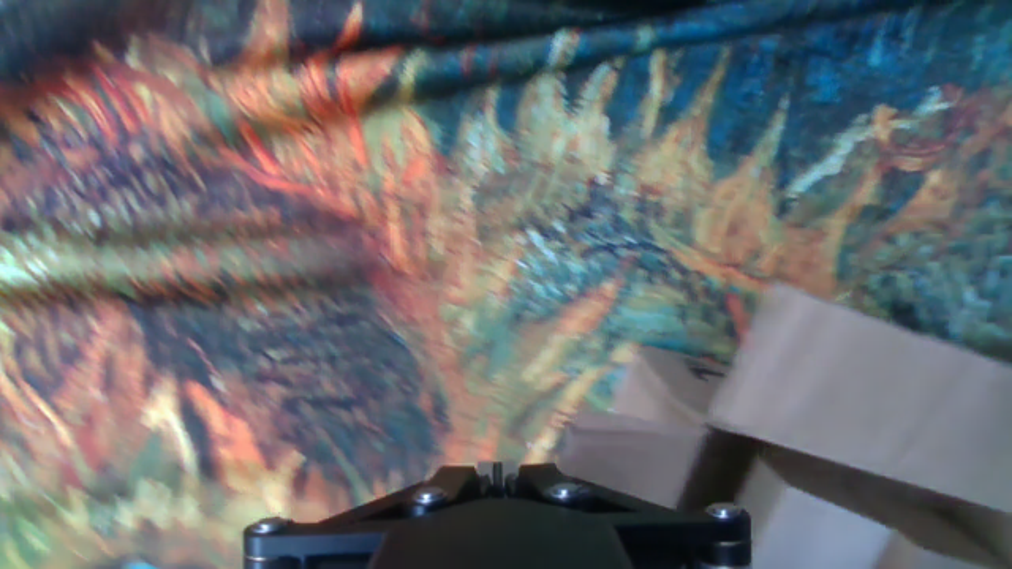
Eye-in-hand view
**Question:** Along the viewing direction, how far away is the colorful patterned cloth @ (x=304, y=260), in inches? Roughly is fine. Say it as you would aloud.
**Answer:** fifteen inches

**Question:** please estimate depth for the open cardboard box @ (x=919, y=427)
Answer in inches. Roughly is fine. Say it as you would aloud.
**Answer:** ten inches

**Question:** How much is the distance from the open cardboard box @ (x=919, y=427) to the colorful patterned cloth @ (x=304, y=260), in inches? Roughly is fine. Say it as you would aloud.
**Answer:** eleven inches

